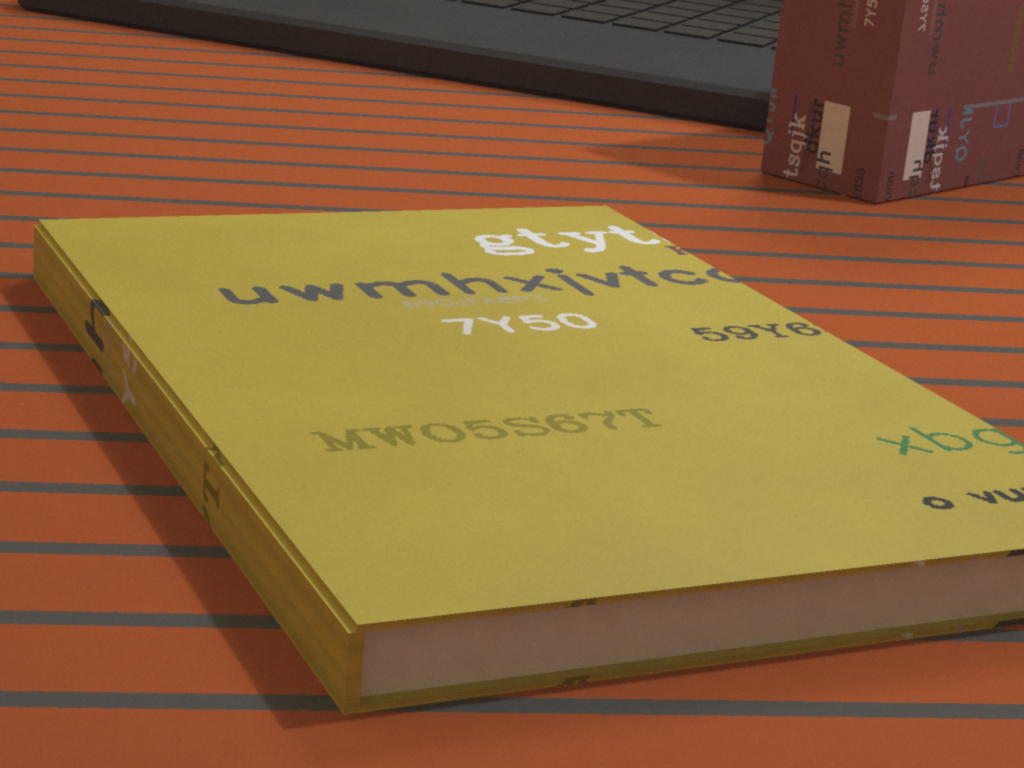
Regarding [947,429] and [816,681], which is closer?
[816,681]

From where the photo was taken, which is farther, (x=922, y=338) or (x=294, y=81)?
(x=294, y=81)

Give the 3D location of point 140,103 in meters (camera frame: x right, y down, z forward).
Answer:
(-0.104, -0.078, 0.560)

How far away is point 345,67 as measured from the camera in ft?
2.095

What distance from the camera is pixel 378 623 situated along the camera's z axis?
23.7cm

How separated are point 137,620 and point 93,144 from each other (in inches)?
10.70

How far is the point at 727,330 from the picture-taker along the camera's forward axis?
36.2 centimetres

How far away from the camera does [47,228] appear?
15.22 inches

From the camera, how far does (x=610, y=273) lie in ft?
1.282

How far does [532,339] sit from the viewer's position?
34.7cm

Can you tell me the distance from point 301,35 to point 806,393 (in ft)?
1.163

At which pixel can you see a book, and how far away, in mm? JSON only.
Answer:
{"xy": [533, 447], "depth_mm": 297}

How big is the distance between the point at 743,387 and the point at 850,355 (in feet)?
0.102

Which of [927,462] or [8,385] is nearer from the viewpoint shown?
[927,462]

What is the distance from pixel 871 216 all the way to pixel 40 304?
0.222 meters

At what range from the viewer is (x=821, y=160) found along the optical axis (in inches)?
20.78

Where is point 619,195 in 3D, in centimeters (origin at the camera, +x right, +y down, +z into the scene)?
(2.7, -4.7, 50.5)

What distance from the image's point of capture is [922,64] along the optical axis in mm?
515
